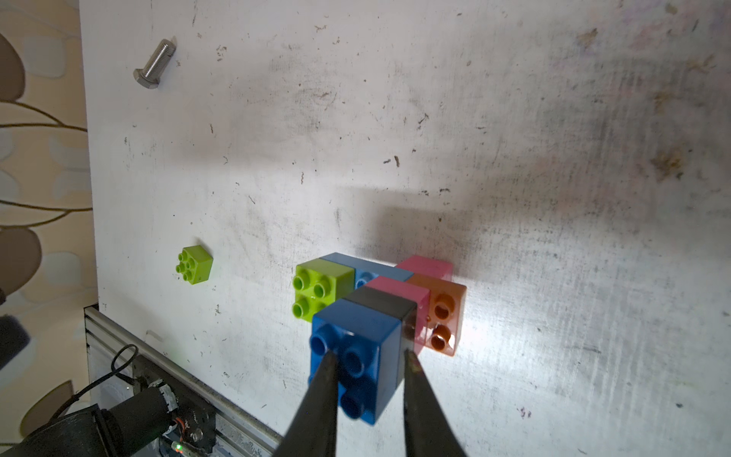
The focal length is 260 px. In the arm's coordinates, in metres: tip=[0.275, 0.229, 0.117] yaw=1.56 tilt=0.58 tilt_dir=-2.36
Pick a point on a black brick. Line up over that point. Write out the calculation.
Black brick: pixel (382, 304)
Spot straight below the gripper: (374, 367)
Gap right in the image ≈ -0.009 m (measured in the arm's xy plane; from this camera angle, the point appears right of the landing spot)
Gap up in the image ≈ 0.012 m
Image right, in the arm's axes = (cos(yaw), sin(yaw)) = (cos(1.56), sin(1.56)) = (0.011, 1.000)
Image up, in the arm's axes = (-sin(yaw), cos(yaw)) = (-1.000, 0.011)
Move = gap right × image right + gap up × image up = -0.009 × (0.011, 1.000) + 0.012 × (-1.000, 0.011) = (-0.012, -0.009) m
Target = tip + move = (0.275, 0.229) + (-0.012, -0.009) = (0.263, 0.220) m
Distance to move = √((-0.012)² + (-0.009)²) = 0.015 m
Lined up already (within 0.02 m)? 0.015 < 0.02, so yes
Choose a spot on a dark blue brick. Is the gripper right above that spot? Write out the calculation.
Dark blue brick: pixel (356, 344)
Spot straight below the gripper: (374, 367)
Gap right in the image ≈ -0.007 m
Gap up in the image ≈ 0.007 m
Image right, in the arm's axes = (cos(yaw), sin(yaw)) = (cos(1.56), sin(1.56)) = (0.011, 1.000)
Image up, in the arm's axes = (-sin(yaw), cos(yaw)) = (-1.000, 0.011)
Move = gap right × image right + gap up × image up = -0.007 × (0.011, 1.000) + 0.007 × (-1.000, 0.011) = (-0.007, -0.007) m
Target = tip + move = (0.275, 0.229) + (-0.007, -0.007) = (0.268, 0.222) m
Distance to move = √((-0.007)² + (-0.007)²) = 0.010 m
Lined up (within 0.02 m)? 0.010 < 0.02, so yes
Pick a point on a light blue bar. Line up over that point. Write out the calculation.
Light blue bar: pixel (363, 265)
Spot straight below the gripper: (374, 367)
Gap right in the image ≈ -0.046 m
Gap up in the image ≈ 0.016 m
Image right, in the arm's axes = (cos(yaw), sin(yaw)) = (cos(1.56), sin(1.56)) = (0.011, 1.000)
Image up, in the arm's axes = (-sin(yaw), cos(yaw)) = (-1.000, 0.011)
Move = gap right × image right + gap up × image up = -0.046 × (0.011, 1.000) + 0.016 × (-1.000, 0.011) = (-0.017, -0.046) m
Target = tip + move = (0.275, 0.229) + (-0.017, -0.046) = (0.258, 0.183) m
Distance to move = √((-0.017)² + (-0.046)²) = 0.049 m
Lined up already (within 0.02 m)? 0.049 ≥ 0.02, so no
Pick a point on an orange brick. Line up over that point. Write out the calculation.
Orange brick: pixel (446, 312)
Spot straight below the gripper: (374, 367)
Gap right in the image ≈ 0.015 m
Gap up in the image ≈ -0.001 m
Image right, in the arm's axes = (cos(yaw), sin(yaw)) = (cos(1.56), sin(1.56)) = (0.011, 1.000)
Image up, in the arm's axes = (-sin(yaw), cos(yaw)) = (-1.000, 0.011)
Move = gap right × image right + gap up × image up = 0.015 × (0.011, 1.000) + (-0.001) × (-1.000, 0.011) = (0.001, 0.015) m
Target = tip + move = (0.275, 0.229) + (0.001, 0.015) = (0.276, 0.244) m
Distance to move = √(0.001² + 0.015²) = 0.015 m
Lined up already (within 0.02 m)? 0.015 < 0.02, so yes
